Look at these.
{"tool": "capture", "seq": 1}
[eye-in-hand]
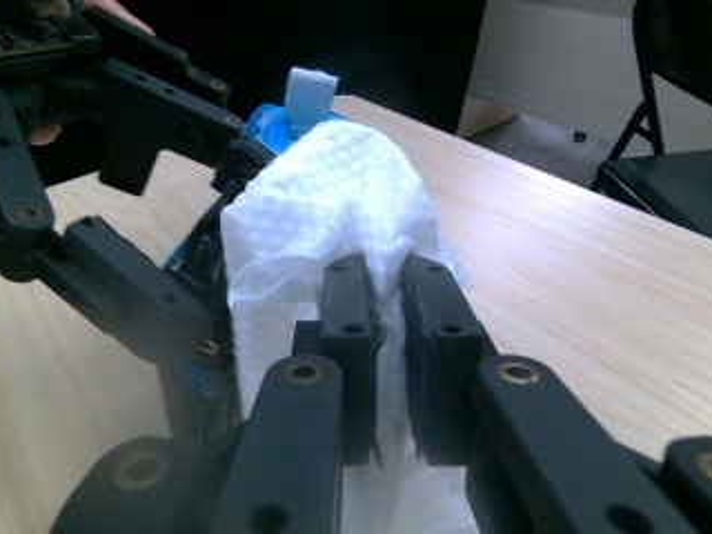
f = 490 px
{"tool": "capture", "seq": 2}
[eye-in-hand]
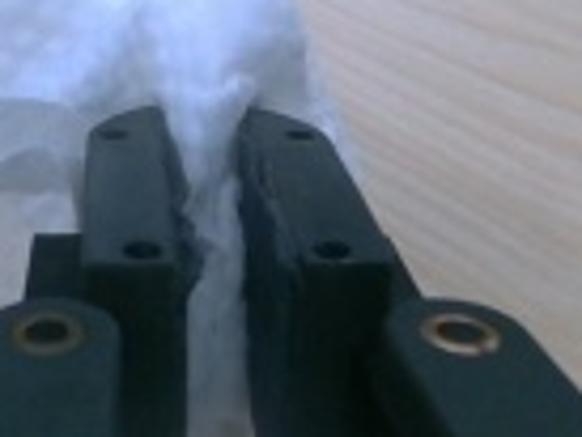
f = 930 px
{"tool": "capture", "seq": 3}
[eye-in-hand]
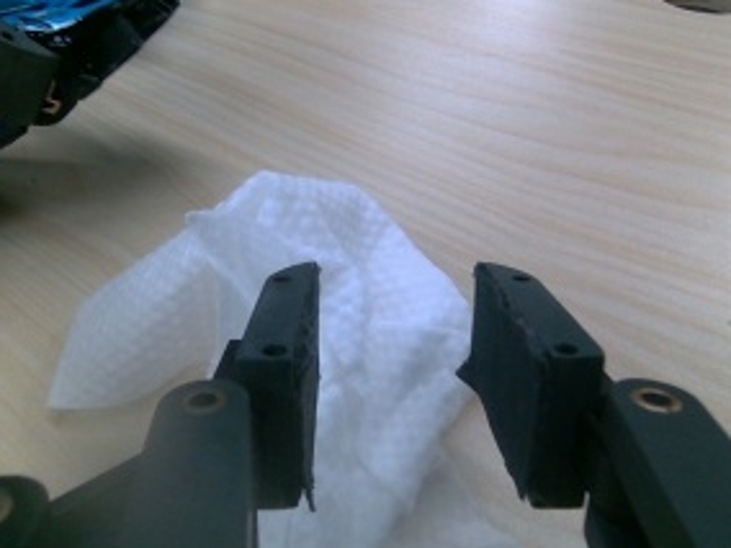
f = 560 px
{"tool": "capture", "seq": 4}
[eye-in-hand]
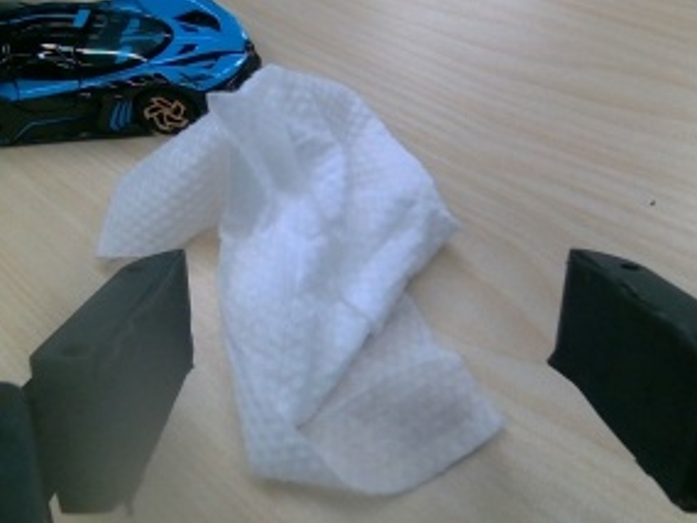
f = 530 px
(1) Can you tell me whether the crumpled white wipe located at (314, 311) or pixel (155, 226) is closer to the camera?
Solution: the crumpled white wipe located at (314, 311)
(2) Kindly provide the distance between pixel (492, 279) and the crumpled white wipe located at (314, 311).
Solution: about 5.8 centimetres
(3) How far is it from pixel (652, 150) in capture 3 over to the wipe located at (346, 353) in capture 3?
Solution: about 15.1 centimetres
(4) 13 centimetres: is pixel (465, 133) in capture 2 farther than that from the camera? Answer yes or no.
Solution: yes
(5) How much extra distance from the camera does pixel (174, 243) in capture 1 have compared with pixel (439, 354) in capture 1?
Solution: about 33.7 centimetres
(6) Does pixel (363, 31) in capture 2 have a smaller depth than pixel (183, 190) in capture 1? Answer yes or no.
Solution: yes
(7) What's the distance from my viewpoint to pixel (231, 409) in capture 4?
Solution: about 14.4 centimetres
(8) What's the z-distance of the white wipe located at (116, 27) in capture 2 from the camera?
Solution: about 9.8 centimetres
